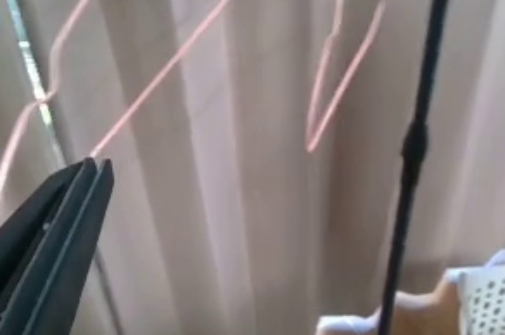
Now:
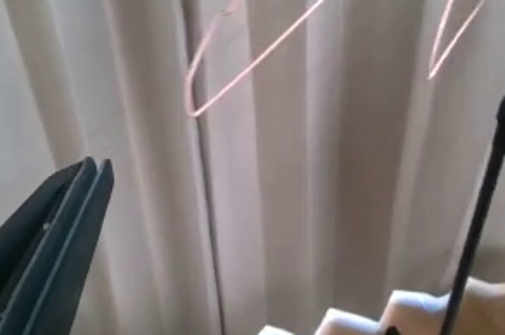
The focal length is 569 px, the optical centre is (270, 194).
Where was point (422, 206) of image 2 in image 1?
[339, 234]
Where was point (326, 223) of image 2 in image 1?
[237, 266]
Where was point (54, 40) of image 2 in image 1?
out of view
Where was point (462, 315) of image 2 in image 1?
[394, 334]
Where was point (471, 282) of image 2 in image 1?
[399, 296]
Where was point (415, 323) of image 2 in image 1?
out of view
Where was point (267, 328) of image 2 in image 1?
out of view
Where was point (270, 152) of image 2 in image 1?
[164, 202]
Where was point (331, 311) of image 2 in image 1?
out of view
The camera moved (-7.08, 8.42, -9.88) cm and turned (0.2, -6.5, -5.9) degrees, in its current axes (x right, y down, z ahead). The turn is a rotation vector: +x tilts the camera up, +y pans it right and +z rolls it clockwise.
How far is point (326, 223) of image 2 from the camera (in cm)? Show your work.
Same point in image 1: (237, 266)
Lens distortion: small
Without the rotation = (237, 266) rotated by (-0.2, 6.5, 5.9) degrees = (294, 268)
Parallax in y = 268 − 223 = 45 px
Pixels from centre = 268 − 194 = 74 px
Depth = (focal length × move down − pixels from centre × move ahead) ÷ parallax = (569 × 8.42 − 74 × (-9.88)) ÷ 45 = (4790.98 − (-731.12)) ÷ 45 = 5522.1 ÷ 45 = 122.7 cm
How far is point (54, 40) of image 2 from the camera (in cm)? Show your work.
Same point in image 1: out of view, so can't triangulate
Estimated depth ≈ 79.5 cm
